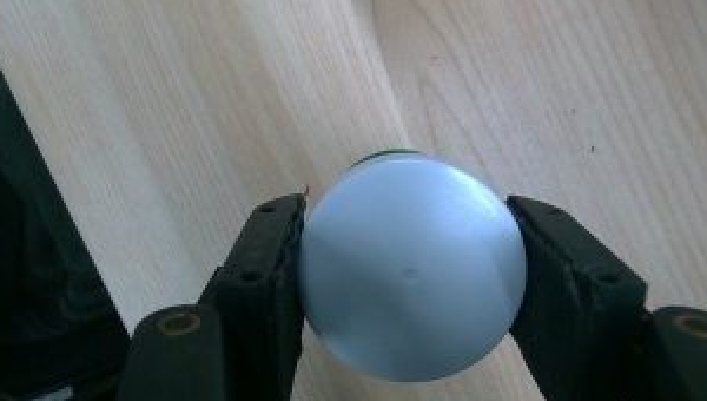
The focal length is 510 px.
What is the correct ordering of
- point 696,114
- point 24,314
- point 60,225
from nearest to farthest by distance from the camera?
point 696,114
point 60,225
point 24,314

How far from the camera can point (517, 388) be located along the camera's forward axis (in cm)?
17.8

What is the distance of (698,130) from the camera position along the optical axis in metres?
0.17

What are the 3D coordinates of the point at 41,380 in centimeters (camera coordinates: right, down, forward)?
(-20.4, 11.8, 33.5)

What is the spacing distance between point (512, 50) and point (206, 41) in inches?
4.09

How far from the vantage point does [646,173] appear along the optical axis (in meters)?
0.17

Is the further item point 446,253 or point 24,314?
point 24,314

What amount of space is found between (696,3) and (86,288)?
12.75 inches

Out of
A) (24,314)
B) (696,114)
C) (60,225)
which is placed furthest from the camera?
(24,314)

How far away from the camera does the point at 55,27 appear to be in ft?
0.59

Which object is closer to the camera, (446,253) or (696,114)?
(446,253)

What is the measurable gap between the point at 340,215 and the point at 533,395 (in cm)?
13.2

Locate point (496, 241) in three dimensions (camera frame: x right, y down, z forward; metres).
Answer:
(0.023, 0.007, 0.083)

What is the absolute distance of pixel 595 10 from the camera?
16.8 cm

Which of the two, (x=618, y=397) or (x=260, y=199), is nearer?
(x=618, y=397)

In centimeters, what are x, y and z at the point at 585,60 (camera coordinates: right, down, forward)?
(7.7, -4.7, 16.9)

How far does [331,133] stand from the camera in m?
0.18

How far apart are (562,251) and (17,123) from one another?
0.873 ft

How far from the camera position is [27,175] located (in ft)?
0.86

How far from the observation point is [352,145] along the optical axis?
0.18 metres

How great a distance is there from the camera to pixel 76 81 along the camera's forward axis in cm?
18.0

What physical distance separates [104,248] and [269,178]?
65mm

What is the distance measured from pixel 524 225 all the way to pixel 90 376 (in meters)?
0.34
